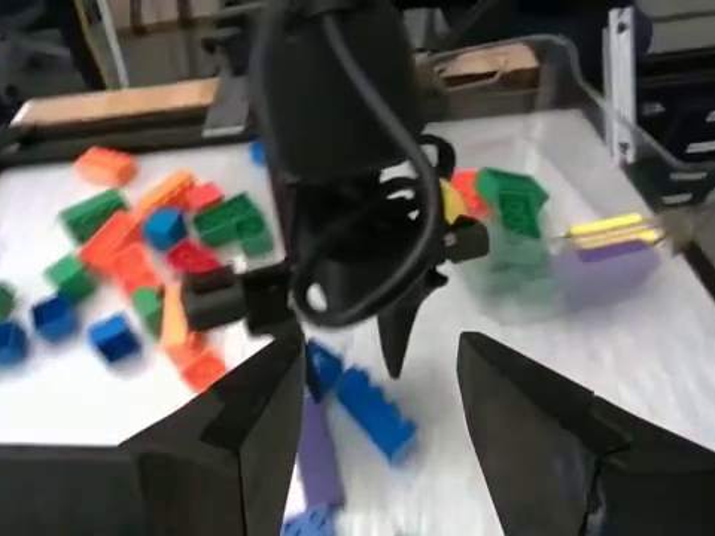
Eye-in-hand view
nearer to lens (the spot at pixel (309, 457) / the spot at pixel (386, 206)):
The spot at pixel (386, 206).
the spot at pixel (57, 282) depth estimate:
41.0cm.
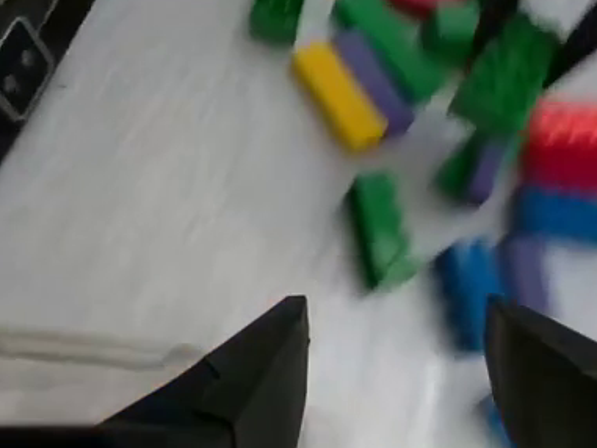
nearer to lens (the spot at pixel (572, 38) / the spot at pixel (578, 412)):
The spot at pixel (578, 412).
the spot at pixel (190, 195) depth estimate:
30.9cm.
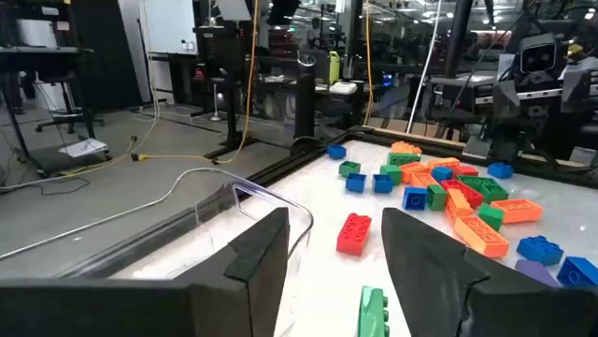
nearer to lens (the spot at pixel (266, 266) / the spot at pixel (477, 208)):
The spot at pixel (266, 266).
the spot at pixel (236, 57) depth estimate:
229.7cm.
